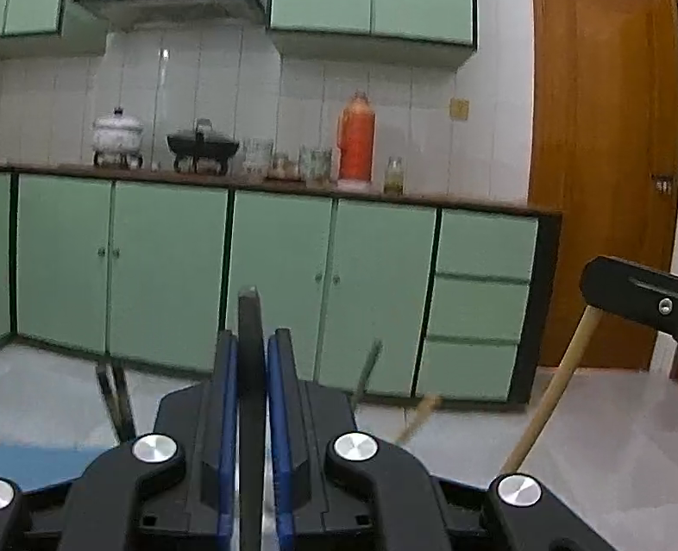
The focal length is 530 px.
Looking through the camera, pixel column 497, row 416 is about 1.93 m away.
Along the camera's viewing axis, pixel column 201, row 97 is 2.27 m out.
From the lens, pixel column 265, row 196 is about 1.82 m away.
